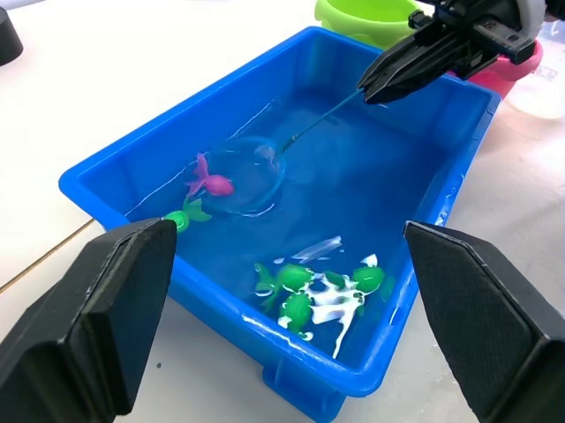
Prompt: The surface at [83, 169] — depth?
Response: about 7.6 inches

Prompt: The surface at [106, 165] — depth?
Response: about 8.0 inches

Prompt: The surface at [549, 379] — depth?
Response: about 2.1 inches

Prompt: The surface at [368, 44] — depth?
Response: about 13.3 inches

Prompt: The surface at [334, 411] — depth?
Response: about 7.0 inches

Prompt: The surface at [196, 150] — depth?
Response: about 10.2 inches

